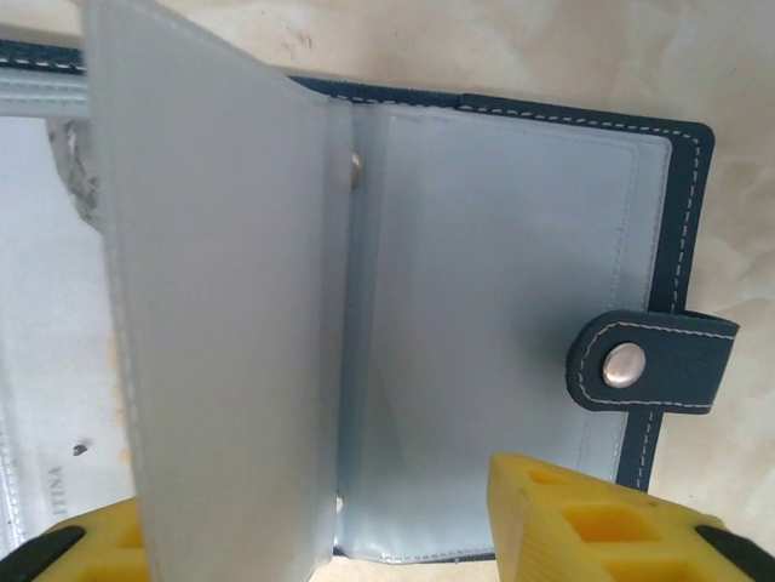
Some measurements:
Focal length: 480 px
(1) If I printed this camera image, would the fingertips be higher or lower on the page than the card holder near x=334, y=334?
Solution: In the camera image, the fingertips appear lower than the card holder near x=334, y=334.
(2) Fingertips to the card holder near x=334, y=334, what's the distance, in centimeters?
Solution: Looks like 3.0 cm.
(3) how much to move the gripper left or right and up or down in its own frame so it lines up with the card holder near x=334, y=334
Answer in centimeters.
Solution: Move the gripper 1.2 cm left and 2.2 cm up.
